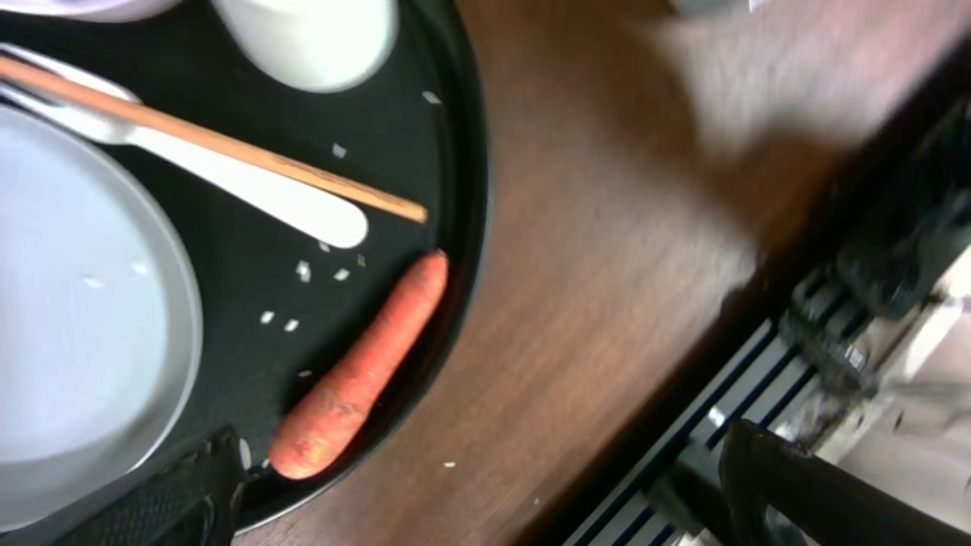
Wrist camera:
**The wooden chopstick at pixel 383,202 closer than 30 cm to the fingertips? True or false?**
true

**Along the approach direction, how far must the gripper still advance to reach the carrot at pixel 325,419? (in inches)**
Approximately 4.1 in.

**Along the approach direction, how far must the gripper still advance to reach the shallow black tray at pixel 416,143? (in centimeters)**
About 17.9 cm, forward only.

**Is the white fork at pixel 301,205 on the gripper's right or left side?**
The white fork at pixel 301,205? left.

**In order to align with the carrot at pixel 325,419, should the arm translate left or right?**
I'd say left.

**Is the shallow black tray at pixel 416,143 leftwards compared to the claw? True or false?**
true

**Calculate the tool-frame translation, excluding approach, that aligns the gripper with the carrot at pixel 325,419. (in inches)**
The gripper should go 2.9 in left and 3.5 in down.

